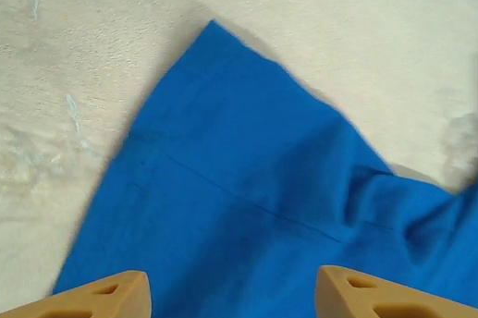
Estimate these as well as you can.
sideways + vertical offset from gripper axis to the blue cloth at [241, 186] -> You'd move 6 mm to the right and 24 mm down.
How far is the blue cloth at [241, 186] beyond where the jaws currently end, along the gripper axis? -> The blue cloth at [241, 186] is 87 mm ahead.
